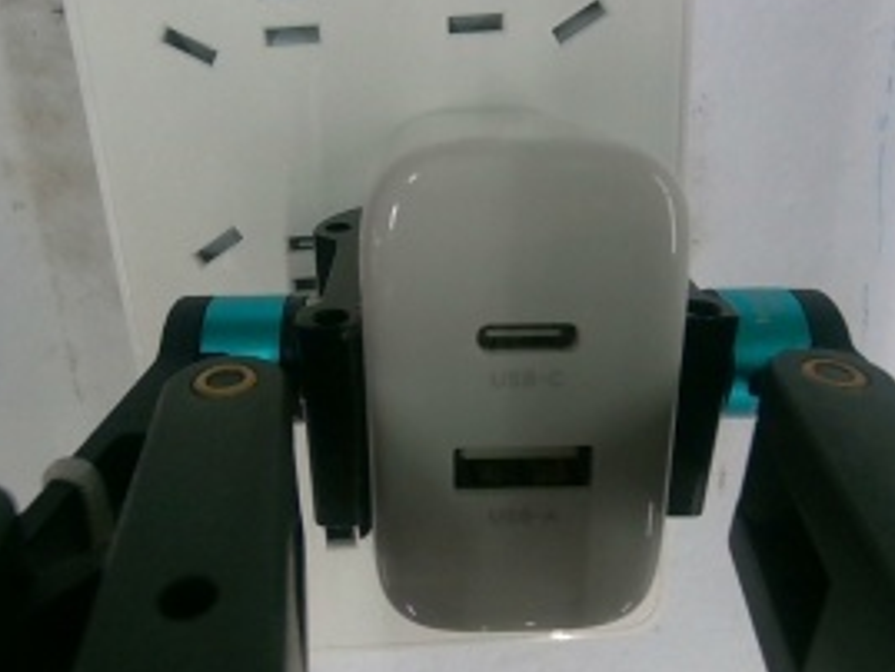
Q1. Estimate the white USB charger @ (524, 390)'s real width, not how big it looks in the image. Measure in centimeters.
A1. 2.9 cm

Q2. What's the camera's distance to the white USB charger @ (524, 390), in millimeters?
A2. 68 mm

